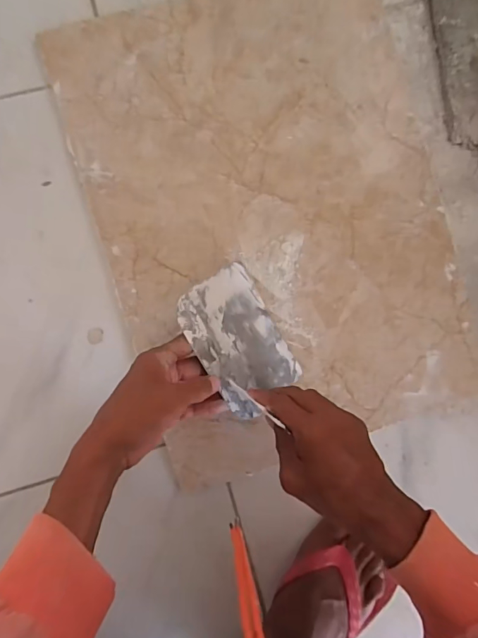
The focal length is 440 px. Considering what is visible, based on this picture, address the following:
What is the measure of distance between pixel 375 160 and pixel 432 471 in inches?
13.95

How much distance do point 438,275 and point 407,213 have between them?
0.254 feet

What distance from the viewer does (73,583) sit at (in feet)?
0.945

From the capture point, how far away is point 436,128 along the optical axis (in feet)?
1.589

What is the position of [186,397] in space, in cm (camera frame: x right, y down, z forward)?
(-4.5, 6.6, 37.3)

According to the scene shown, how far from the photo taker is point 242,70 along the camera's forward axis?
1.494ft

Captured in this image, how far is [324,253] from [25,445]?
1.221ft

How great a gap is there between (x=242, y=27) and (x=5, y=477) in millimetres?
529

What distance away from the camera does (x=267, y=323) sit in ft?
1.508

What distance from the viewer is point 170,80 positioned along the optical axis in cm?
44.8

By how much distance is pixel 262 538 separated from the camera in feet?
1.576

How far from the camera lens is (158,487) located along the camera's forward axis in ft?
1.554

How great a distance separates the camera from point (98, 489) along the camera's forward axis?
0.330 meters

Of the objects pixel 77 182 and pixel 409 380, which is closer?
pixel 77 182

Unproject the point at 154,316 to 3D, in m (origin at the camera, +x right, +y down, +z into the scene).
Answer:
(-0.089, -0.003, 0.458)

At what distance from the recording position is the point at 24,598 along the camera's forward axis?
0.271m

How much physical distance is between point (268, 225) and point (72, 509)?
31.7 centimetres

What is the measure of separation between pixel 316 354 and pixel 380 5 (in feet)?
1.254

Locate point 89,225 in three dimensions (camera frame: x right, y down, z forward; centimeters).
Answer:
(-15.5, -9.7, 44.9)
